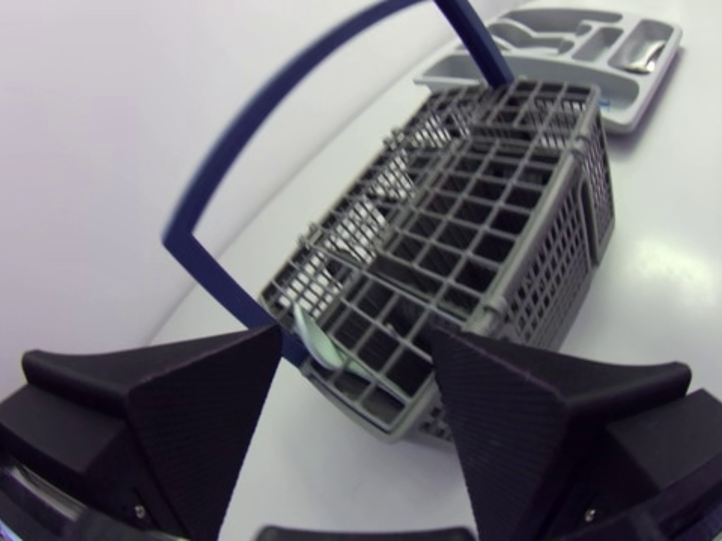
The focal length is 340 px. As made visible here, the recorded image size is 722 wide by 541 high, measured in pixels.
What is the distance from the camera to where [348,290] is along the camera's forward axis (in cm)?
17.2

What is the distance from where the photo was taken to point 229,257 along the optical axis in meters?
0.623

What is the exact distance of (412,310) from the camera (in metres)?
0.146

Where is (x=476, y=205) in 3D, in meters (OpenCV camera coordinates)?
(0.057, -0.032, 0.160)

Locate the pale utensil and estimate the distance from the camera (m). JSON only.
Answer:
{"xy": [321, 338], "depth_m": 0.149}

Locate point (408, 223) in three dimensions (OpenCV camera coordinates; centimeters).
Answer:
(2.5, -2.5, 17.7)

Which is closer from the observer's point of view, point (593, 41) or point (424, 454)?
point (424, 454)

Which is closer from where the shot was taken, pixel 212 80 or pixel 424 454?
pixel 424 454

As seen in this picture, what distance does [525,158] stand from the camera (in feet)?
0.500

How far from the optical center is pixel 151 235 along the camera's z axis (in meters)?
0.590

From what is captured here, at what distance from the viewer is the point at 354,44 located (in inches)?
24.38

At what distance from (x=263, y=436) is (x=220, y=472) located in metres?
0.275

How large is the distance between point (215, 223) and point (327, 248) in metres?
0.525

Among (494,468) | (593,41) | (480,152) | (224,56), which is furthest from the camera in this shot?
(224,56)

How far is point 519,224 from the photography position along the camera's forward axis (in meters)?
0.143

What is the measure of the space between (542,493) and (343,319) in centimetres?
12.8

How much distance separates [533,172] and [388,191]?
95mm

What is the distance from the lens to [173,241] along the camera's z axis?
0.116 m
